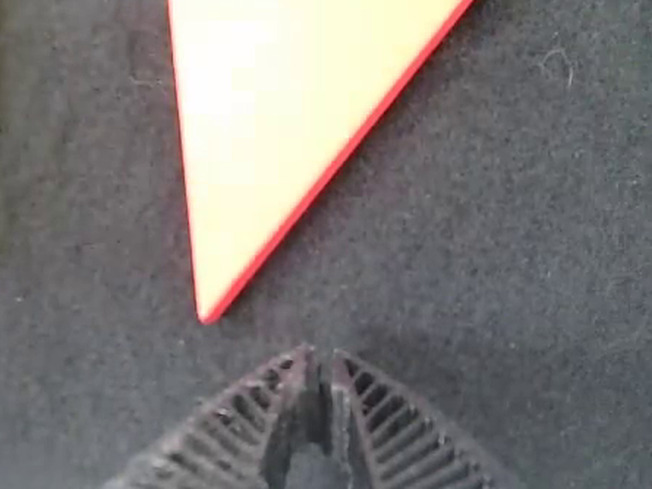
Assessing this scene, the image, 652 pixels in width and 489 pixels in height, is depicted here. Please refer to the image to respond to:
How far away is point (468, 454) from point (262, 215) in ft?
0.203

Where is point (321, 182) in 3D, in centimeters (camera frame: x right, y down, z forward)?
(-0.1, -1.2, 13.3)

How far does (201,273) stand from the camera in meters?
0.133

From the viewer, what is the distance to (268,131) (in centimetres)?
13.4

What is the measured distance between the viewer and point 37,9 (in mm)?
149

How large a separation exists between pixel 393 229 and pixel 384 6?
0.044 m

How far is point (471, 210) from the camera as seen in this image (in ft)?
0.452

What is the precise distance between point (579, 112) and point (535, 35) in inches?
0.72

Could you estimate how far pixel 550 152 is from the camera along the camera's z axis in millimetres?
137

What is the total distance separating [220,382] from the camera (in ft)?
0.457

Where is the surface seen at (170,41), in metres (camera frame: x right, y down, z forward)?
(-0.033, -0.043, 0.146)

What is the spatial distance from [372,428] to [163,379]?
0.054 metres

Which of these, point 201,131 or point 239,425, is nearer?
point 239,425

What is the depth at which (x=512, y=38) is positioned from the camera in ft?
0.457

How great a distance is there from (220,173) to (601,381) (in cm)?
8.8

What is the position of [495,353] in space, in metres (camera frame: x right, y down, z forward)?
(0.035, 0.023, 0.135)

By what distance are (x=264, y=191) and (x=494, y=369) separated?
0.059m

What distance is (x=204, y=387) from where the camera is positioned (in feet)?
0.457

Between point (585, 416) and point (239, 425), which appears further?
point (585, 416)

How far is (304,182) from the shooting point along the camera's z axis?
0.133 meters
